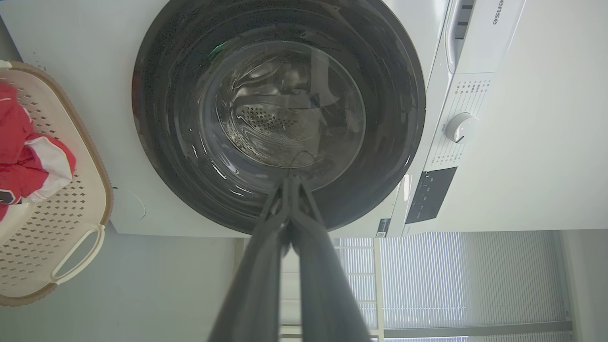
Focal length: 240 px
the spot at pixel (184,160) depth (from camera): 45.6 cm.
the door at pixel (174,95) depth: 39.6 cm.
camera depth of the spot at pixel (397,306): 197.9 cm.
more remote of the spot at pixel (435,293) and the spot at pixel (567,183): The spot at pixel (435,293).
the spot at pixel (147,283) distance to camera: 80.1 cm.
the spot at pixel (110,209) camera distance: 45.5 cm.
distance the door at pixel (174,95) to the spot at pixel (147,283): 72.0 cm.
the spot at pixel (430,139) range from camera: 47.5 cm.
